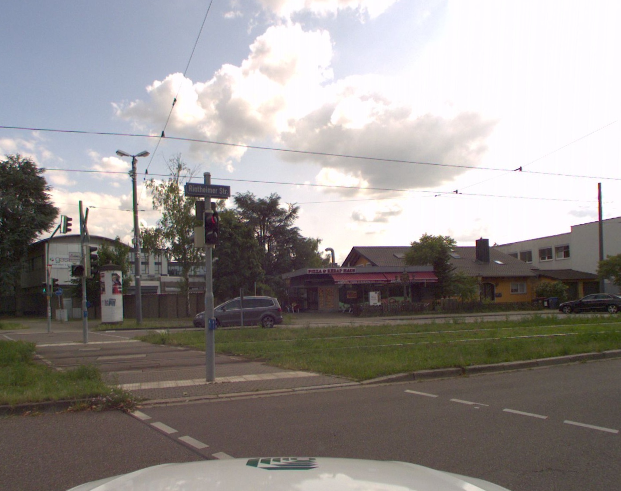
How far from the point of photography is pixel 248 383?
22.5 feet

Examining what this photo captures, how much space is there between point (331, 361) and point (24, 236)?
4600cm

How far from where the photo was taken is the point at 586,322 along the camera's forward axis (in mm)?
20023

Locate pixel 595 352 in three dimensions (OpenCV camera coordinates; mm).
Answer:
(6082, 2313, 9471)

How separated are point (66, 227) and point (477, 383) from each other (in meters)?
20.5

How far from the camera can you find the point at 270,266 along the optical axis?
219ft

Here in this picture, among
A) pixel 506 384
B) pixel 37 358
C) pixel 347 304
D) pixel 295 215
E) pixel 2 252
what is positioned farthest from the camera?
pixel 295 215

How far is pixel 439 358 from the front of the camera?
8.87 meters

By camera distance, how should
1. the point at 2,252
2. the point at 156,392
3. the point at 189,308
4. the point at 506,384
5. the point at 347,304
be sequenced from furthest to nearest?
the point at 2,252, the point at 347,304, the point at 189,308, the point at 506,384, the point at 156,392

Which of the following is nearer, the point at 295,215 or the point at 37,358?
the point at 37,358

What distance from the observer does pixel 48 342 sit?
50.8 feet

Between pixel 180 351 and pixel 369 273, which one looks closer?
pixel 180 351

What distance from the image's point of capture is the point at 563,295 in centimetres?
3940

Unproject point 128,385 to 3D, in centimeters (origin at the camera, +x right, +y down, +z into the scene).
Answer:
(-309, 231, 670)

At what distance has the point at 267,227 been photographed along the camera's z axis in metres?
70.7

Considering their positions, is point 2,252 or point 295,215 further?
point 295,215

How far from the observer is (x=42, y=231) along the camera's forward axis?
4455 centimetres

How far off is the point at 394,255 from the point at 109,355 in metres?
40.5

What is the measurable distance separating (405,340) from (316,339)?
299cm

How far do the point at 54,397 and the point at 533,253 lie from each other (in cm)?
6395

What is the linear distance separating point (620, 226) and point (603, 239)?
2.17 metres

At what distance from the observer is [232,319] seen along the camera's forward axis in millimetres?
21552

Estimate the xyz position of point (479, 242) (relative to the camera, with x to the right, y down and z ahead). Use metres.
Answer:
(18.98, -0.13, 50.48)
